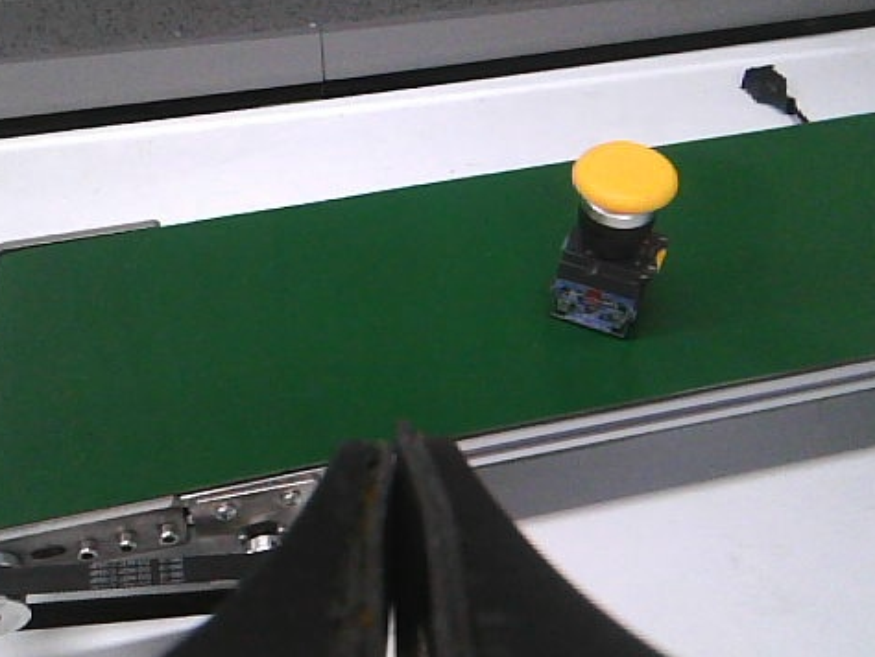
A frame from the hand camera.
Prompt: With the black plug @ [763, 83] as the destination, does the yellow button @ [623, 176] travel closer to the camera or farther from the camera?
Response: Farther.

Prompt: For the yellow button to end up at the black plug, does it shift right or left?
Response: Right.

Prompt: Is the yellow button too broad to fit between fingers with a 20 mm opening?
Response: Yes.

